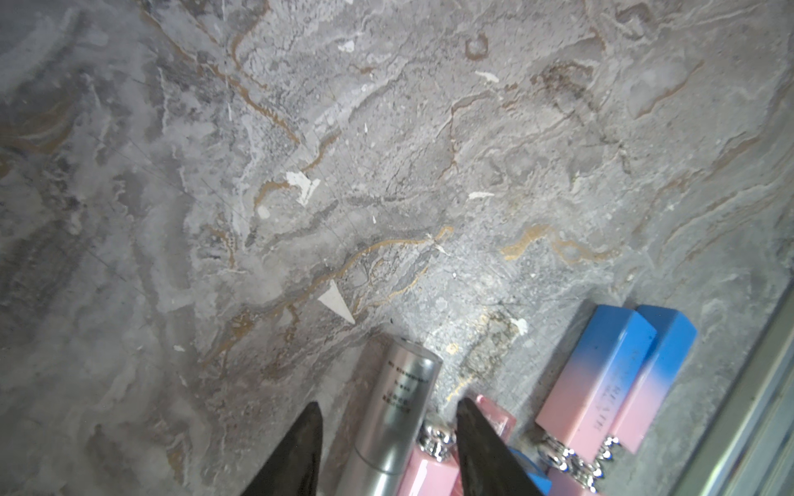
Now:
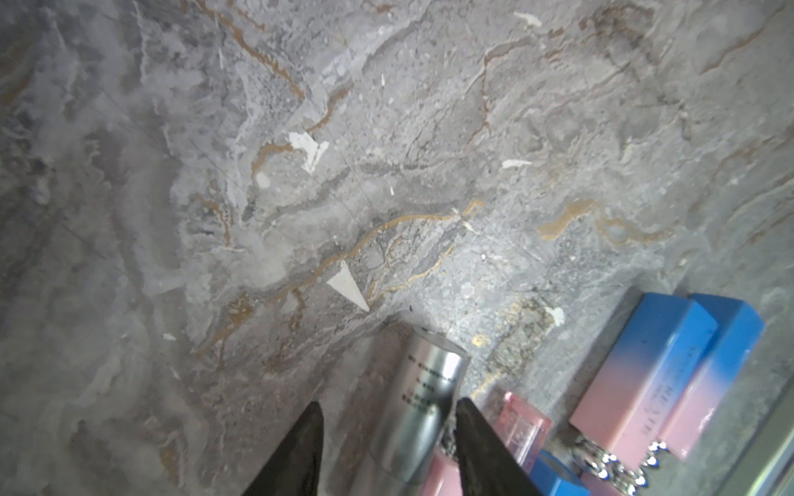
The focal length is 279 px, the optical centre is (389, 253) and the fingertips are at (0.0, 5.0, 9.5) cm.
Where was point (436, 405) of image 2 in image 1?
[411, 404]
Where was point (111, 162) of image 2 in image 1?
[135, 198]
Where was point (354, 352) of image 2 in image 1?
[342, 360]
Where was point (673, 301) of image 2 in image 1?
[619, 312]
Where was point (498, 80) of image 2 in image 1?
[463, 126]
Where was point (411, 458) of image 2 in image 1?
[392, 453]
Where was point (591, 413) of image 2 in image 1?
[553, 413]
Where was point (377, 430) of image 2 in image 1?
[362, 430]
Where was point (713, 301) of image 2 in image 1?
[651, 312]
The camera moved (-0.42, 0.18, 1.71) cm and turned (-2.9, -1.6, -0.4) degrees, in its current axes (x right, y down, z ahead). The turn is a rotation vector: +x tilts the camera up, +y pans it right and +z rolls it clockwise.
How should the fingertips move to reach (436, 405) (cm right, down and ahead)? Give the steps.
In image 1: (411, 404)
Lens distortion: small
With the camera's turn undone = (411, 404) rotated by (2.9, 1.6, 0.4) degrees = (417, 387)
Parallax in x = 417 - 436 = -19 px
Pixels from centre = 417 - 389 = 28 px
Depth = (focal length * move right - pixels from centre * move ahead) / parallax = (279 * (-0.42) - 28 * 1.71) / (-19) = (-117.18 - 47.88) / (-19) = -165.06 / (-19) = 8.7 cm
Right of the camera: about 1.5 cm
Down from the camera: about 4.5 cm
Offset = (right, down, depth) - fingertips = (1.5, 4.5, 8.7) - (0.0, 5.0, 9.5) = (1.5, -0.5, -0.8) cm
Between the fingers? yes
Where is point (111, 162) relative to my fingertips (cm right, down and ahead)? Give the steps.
In image 1: (135, 198)
Lens distortion: small
With the camera's turn undone = (135, 198) rotated by (2.9, 1.6, 0.4) degrees = (147, 183)
Parallax in x = 147 - 111 = 36 px
Pixels from centre = 147 - 389 = -242 px
Depth = (focal length * move right - pixels from centre * move ahead) / parallax = (279 * (-0.42) - (-242) * 1.71) / 36 = (-117.18 - (-413.82)) / 36 = 296.64 / 36 = 8.2 cm
Right of the camera: about -8.2 cm
Down from the camera: about -2.5 cm
Offset = (right, down, depth) - fingertips = (-8.2, -2.5, 8.2) - (0.0, 5.0, 9.5) = (-8.2, -7.5, -1.3) cm
Between the fingers? no
